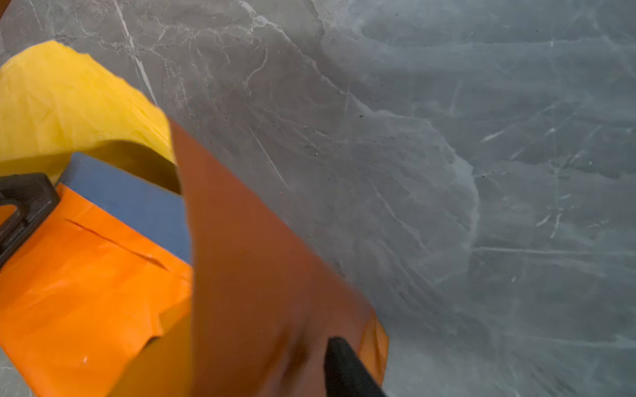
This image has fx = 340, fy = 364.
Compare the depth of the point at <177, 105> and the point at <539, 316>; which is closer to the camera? point at <539, 316>
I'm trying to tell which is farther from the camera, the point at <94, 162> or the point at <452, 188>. point at <452, 188>
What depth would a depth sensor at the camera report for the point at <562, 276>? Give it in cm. 20.0
